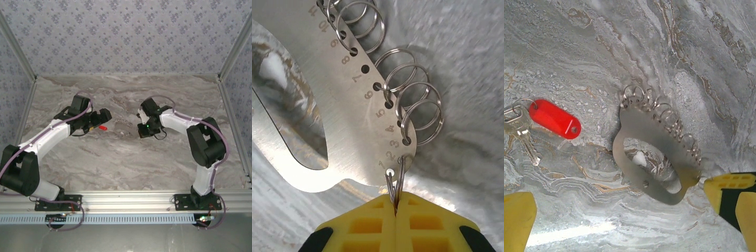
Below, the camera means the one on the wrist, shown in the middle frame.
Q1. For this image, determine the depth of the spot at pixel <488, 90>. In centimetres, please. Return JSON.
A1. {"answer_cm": 8.7}

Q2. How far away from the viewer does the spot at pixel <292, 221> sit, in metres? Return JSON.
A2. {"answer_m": 0.152}

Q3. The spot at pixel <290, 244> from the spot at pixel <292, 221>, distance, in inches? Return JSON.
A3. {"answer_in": 0.9}

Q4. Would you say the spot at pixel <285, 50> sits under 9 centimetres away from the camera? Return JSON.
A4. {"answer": false}

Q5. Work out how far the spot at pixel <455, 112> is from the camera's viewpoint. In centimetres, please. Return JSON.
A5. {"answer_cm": 9.5}

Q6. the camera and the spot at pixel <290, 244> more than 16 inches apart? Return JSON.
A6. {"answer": false}

